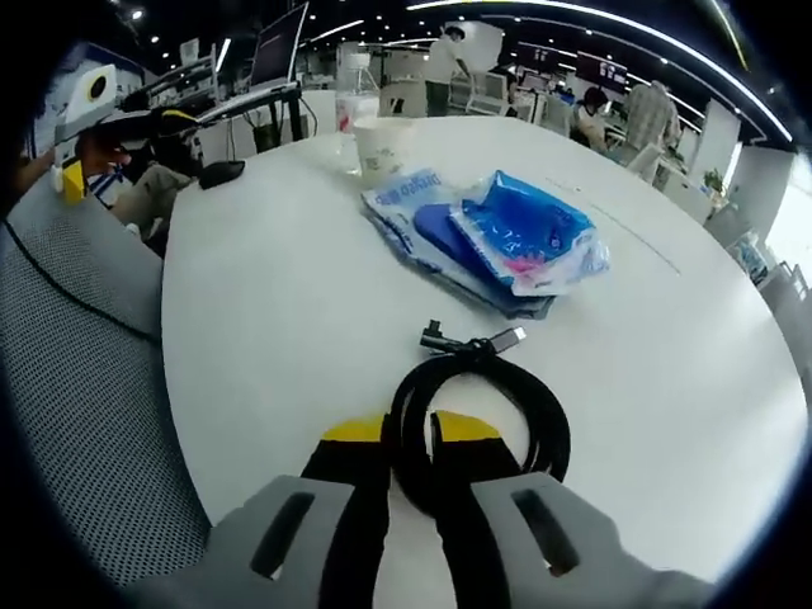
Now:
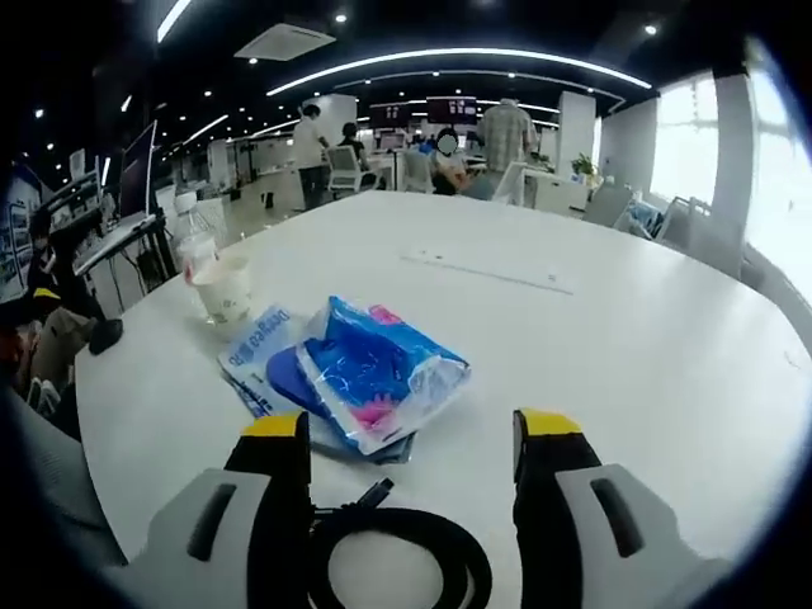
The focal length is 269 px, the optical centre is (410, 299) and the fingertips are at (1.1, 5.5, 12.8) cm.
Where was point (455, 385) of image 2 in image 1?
[597, 271]
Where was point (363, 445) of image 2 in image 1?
[515, 286]
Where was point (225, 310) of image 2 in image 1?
[380, 157]
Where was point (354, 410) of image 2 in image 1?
[506, 260]
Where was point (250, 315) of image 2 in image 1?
[402, 171]
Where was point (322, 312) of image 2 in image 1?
[484, 182]
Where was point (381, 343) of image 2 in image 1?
[546, 211]
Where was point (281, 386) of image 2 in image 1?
[426, 229]
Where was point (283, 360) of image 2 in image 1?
[434, 211]
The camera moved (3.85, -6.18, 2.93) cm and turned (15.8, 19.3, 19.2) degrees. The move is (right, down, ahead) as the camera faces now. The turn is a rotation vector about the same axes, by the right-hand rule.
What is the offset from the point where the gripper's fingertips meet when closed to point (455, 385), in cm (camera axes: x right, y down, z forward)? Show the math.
Same point in image 1: (597, 271)
Lens distortion: too large to triangulate
Depth ≈ 16.9 cm
Right of the camera ≈ 2.9 cm
Down from the camera ≈ 5.6 cm
Offset = (right, down, depth) - fingertips = (2.9, 5.6, 16.9) - (1.1, 5.5, 12.8) = (1.8, 0.1, 4.1) cm
If I closed now, would that point be between the fingertips? no
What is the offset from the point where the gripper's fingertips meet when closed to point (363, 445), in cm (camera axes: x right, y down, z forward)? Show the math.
Same point in image 1: (515, 286)
Lens distortion: too large to triangulate
Depth ≈ 13.9 cm
Right of the camera ≈ -2.8 cm
Down from the camera ≈ 8.6 cm
Offset = (right, down, depth) - fingertips = (-2.8, 8.6, 13.9) - (1.1, 5.5, 12.8) = (-3.9, 3.1, 1.1) cm
If I closed now, would that point be between the fingertips? no
